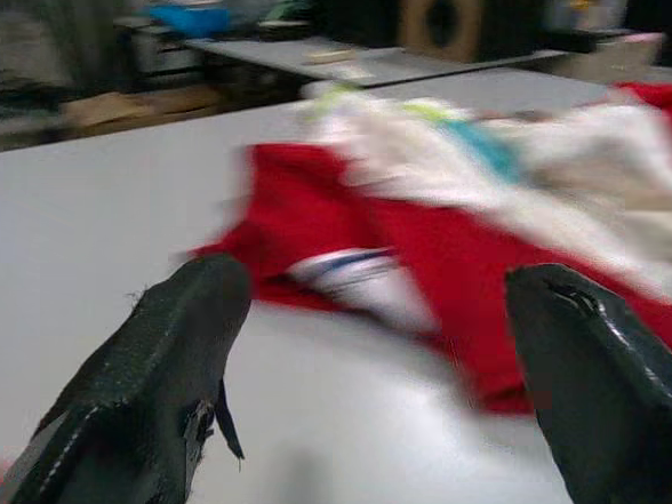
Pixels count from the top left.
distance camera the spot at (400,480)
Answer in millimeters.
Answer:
199
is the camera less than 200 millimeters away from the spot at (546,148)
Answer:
nope
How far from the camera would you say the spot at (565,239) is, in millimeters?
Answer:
306
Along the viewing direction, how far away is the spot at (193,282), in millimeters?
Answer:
82
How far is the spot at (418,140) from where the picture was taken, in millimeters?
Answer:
380
